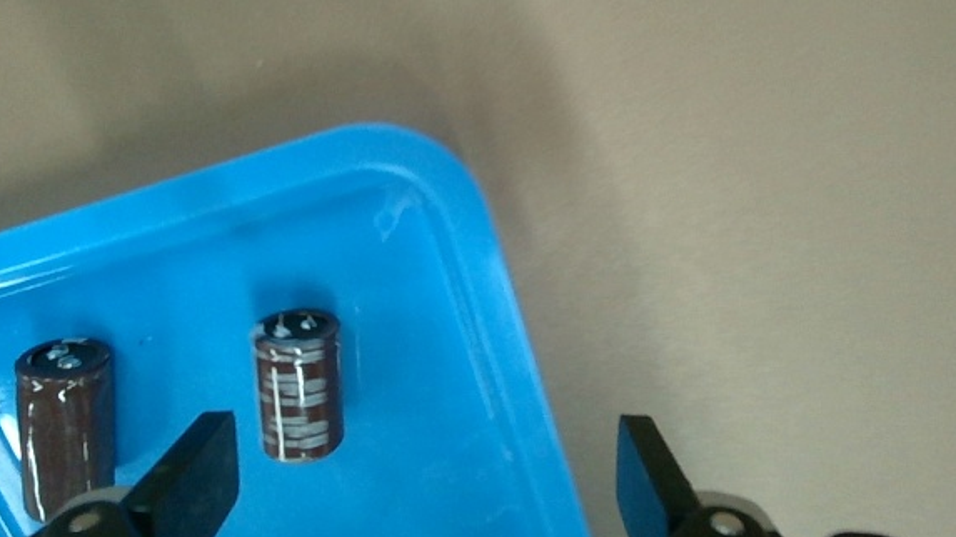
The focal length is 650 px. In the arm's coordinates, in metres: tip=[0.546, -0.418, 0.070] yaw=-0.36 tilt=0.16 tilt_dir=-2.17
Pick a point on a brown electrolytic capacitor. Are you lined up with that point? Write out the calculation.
Brown electrolytic capacitor: pixel (67, 374)
Spot straight below the gripper: (447, 327)
Error right in the picture: about -0.132 m
Error up in the picture: about -0.009 m
Picture right, in the arm's axes = (cos(yaw), sin(yaw)) = (cos(-0.36), sin(-0.36)) = (0.936, -0.352)
Picture up, in the arm's axes = (-sin(yaw), cos(yaw)) = (0.352, 0.936)
Move = error right * picture right + error up * picture up = -0.132 * (0.936, -0.352) + (-0.009) * (0.352, 0.936) = (-0.127, 0.038) m
Target = tip + move = (0.546, -0.418) + (-0.127, 0.038) = (0.419, -0.380) m
Length of the move = sqrt((-0.127)^2 + 0.038^2) = 0.133 m
Lined up (within 0.02 m)? 0.133 >= 0.02, so no
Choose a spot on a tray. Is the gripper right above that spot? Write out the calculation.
Tray: pixel (446, 499)
Spot straight below the gripper: (447, 327)
Error right in the picture: about -0.002 m
Error up in the picture: about -0.076 m
Picture right, in the arm's axes = (cos(yaw), sin(yaw)) = (cos(-0.36), sin(-0.36)) = (0.936, -0.352)
Picture up, in the arm's axes = (-sin(yaw), cos(yaw)) = (0.352, 0.936)
Move = error right * picture right + error up * picture up = -0.002 * (0.936, -0.352) + (-0.076) * (0.352, 0.936) = (-0.029, -0.070) m
Target = tip + move = (0.546, -0.418) + (-0.029, -0.070) = (0.517, -0.488) m
Length of the move = sqrt((-0.029)^2 + (-0.070)^2) = 0.076 m
Lined up (within 0.02 m)? 0.076 >= 0.02, so no
